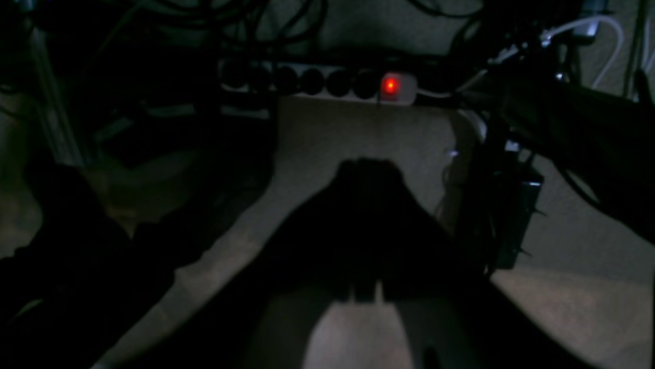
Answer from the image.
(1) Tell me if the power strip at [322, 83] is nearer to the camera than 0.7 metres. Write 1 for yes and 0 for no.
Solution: 1
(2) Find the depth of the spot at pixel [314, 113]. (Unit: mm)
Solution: 643 millimetres from the camera.
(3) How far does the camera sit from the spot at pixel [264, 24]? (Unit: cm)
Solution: Around 58.6 centimetres.
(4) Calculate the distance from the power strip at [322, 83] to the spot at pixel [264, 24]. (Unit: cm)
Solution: Around 15.0 centimetres.
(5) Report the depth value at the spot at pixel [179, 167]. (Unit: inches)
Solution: Around 29.0 inches.
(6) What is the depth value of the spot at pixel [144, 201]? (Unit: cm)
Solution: 78.5 centimetres, roughly.
